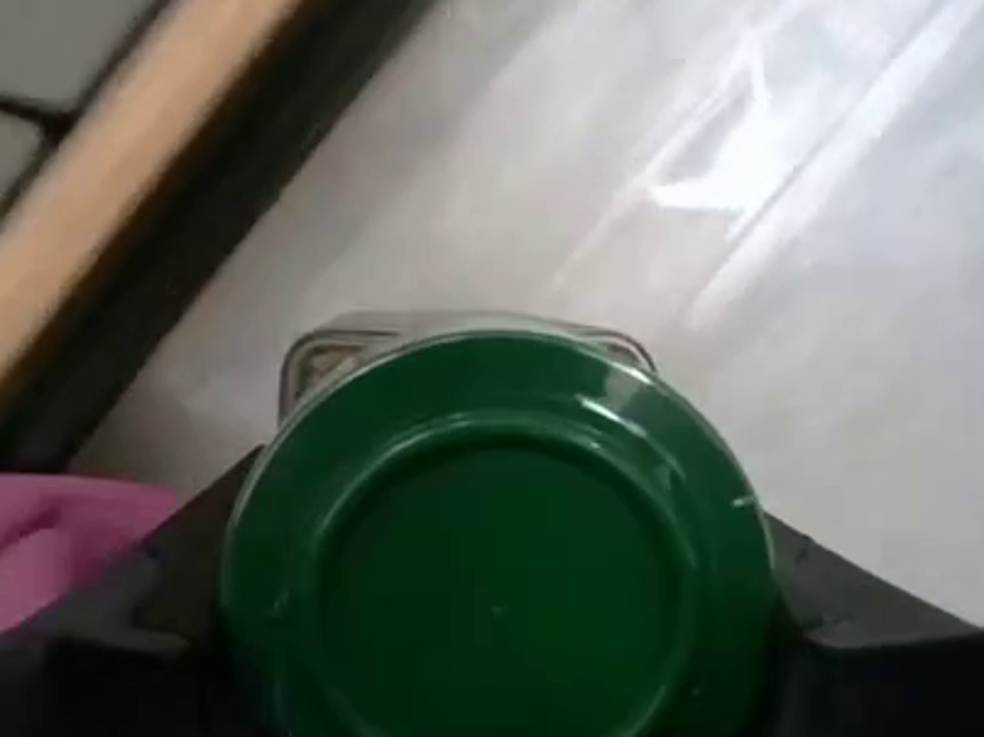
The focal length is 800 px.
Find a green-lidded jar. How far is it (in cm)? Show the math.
Location: (495, 569)
Edge pixels: (223, 547), (772, 547)
Span in pixels = 772 − 223 = 549 px
Real span ≈ 4.7 cm
Depth = focal length × real span / span in pixels = 800 × 4.7 / 549 = 6.8 cm
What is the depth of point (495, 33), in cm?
17.7
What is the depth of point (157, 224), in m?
0.176
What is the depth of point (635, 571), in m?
0.065
